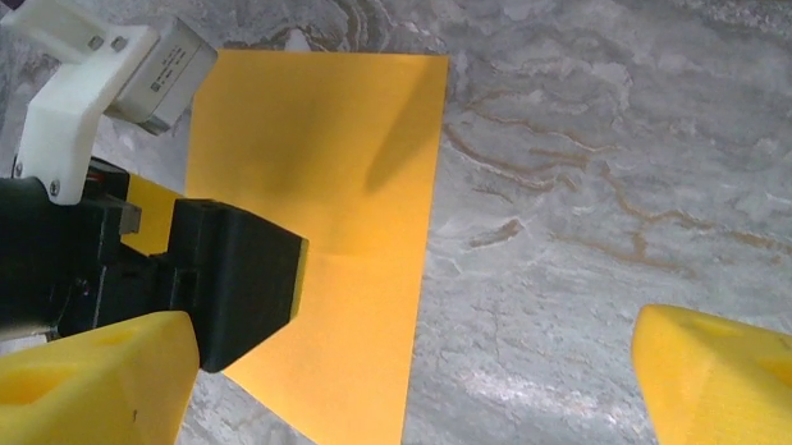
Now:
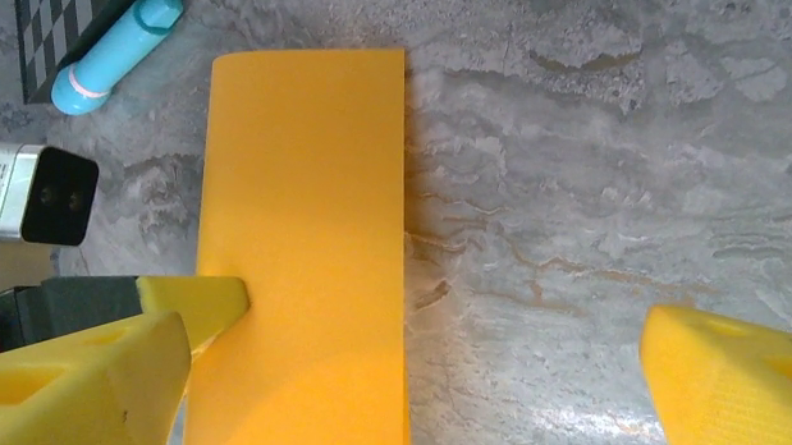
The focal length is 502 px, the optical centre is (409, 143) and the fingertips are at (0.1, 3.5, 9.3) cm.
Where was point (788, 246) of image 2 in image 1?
out of view
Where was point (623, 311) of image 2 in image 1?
[753, 280]
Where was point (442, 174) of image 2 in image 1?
[538, 99]
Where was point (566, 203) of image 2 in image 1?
[702, 151]
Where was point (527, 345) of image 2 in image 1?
[612, 303]
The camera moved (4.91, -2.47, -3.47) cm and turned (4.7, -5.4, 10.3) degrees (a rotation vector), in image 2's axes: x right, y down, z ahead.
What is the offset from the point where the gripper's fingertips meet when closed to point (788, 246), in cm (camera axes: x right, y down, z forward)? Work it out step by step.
Match in image 1: out of view, so can't triangulate
Depth ≈ 13.7 cm
Right of the camera ≈ 10.5 cm
Down from the camera ≈ 2.8 cm
Offset = (right, down, depth) - fingertips = (10.5, 2.8, 13.7) - (0.1, 3.5, 9.3) = (10.4, -0.7, 4.4) cm
Between the fingers? no
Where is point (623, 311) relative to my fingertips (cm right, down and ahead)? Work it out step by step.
Match in image 1: (753, 280)
Lens distortion: small
With the camera's turn undone = (753, 280) rotated by (-4.7, 5.4, -10.3) degrees = (862, 262)
Shift in x = 862 - 623 = 239 px
Pixels from centre = 862 - 409 = 453 px
Depth = (focal length * move right - pixels from centre * move ahead) / shift = (502 * 4.91 - 453 * (-3.47)) / 239 = (2464.82 - (-1571.91)) / 239 = 4036.73 / 239 = 16.9 cm
Right of the camera = (x - centre x) * depth / focal length = (623 - 409) * 16.9 / 502 = 7.2 cm
Down from the camera = (y - centre y) * depth / focal length = (311 - 143) * 16.9 / 502 = 5.7 cm
Offset = (right, down, depth) - fingertips = (7.2, 5.7, 16.9) - (0.1, 3.5, 9.3) = (7.1, 2.2, 7.6) cm
Between the fingers? no
